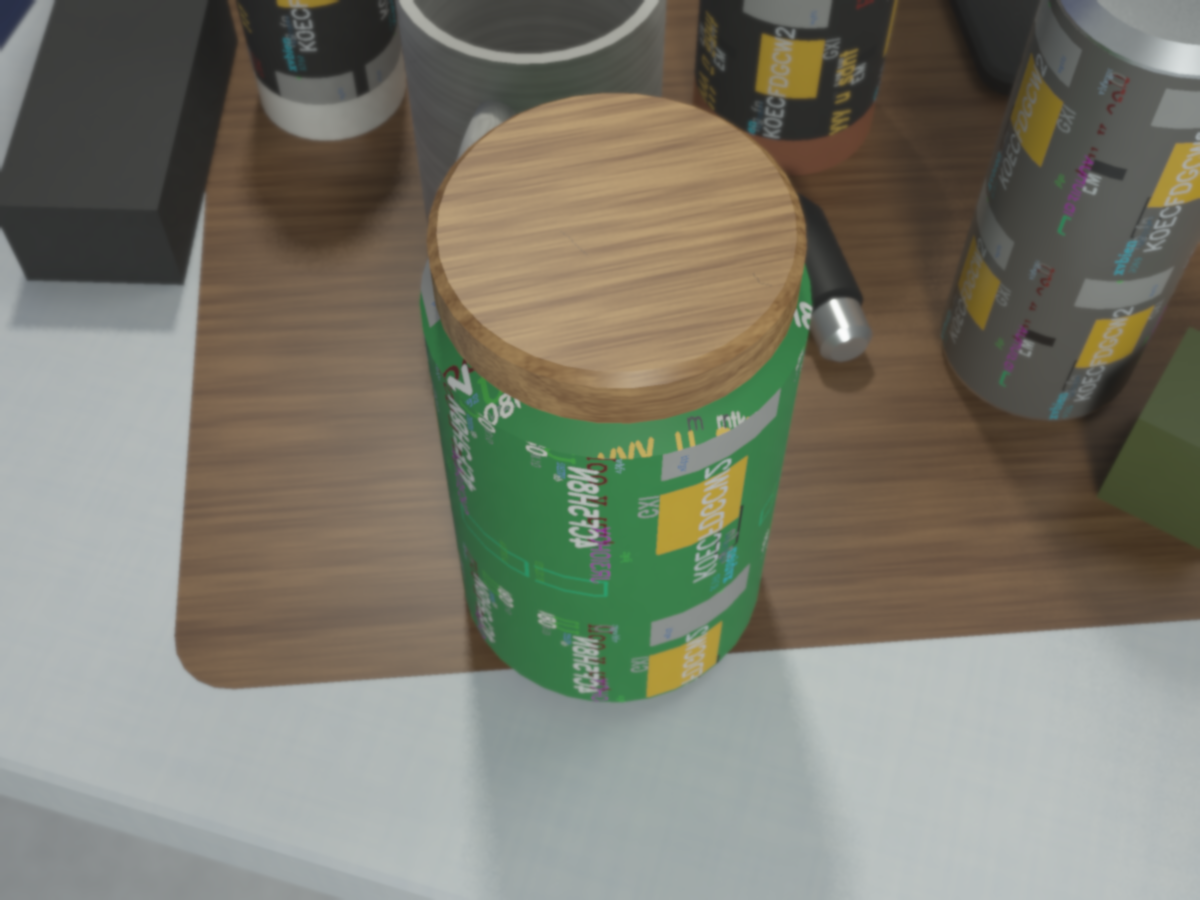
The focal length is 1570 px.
Along the camera's depth axis, how much farther is the spot at pixel column 513, row 66 than the jar at column 614, row 384?
Options: 34 inches | 8 inches | 4 inches | 16 inches
4 inches
Along the camera's depth axis, how much farther is the spot at pixel column 402, row 626 than the spot at pixel column 584, row 170?
Options: 8 inches | 2 inches | 4 inches
4 inches
Along the camera's depth axis, how much farther is the spot at pixel column 454, row 134 than the spot at pixel column 786, row 404?
Options: 4 inches | 2 inches
4 inches
Camera distance of the spot at pixel column 453, row 503?
Options: 13 inches | 20 inches | 30 inches
13 inches
Less than 5 inches from the camera: is that where the spot at pixel column 616, row 538 is?
Options: No | Yes
No
